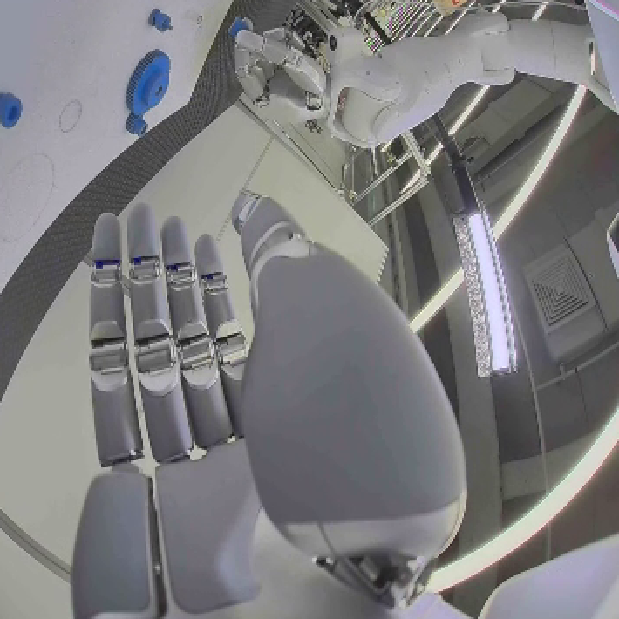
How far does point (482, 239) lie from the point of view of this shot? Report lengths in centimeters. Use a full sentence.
The camera sees point (482, 239) at a depth of 57.3 cm.
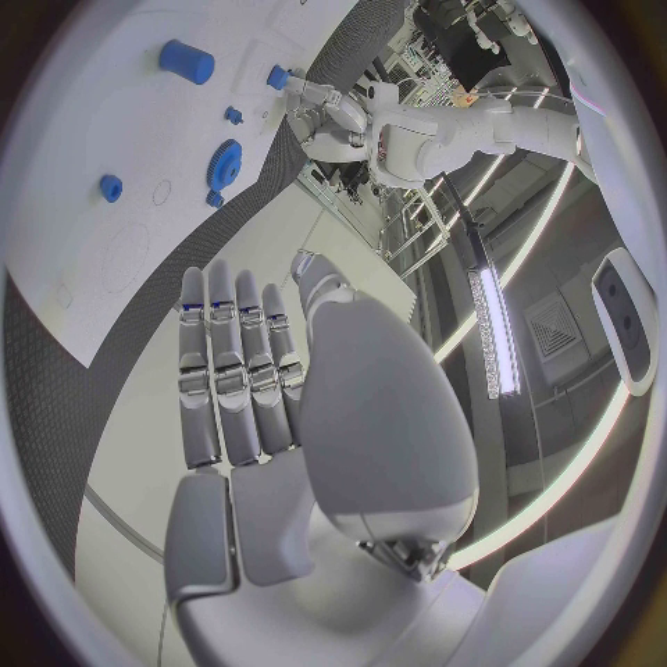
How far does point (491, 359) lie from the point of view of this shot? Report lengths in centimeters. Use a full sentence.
The camera sees point (491, 359) at a depth of 47.3 cm.
